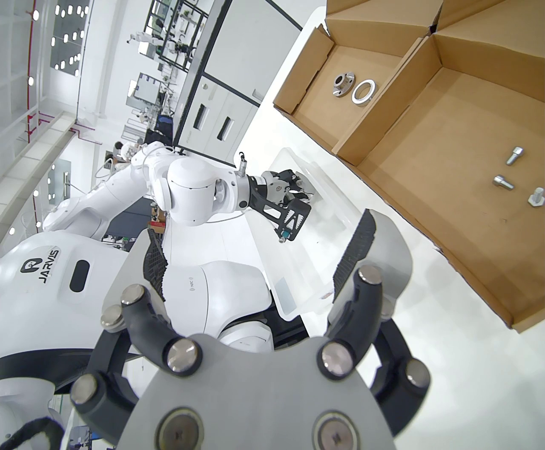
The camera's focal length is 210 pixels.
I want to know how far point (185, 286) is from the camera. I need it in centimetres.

49.4 centimeters.

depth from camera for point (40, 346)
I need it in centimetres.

28.2 centimeters.

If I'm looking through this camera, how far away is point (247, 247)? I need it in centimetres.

221.7 centimeters.

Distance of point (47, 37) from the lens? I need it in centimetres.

379.9 centimeters.

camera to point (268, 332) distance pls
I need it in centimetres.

51.7 centimeters.

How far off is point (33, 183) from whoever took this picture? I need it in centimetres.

467.3 centimeters.

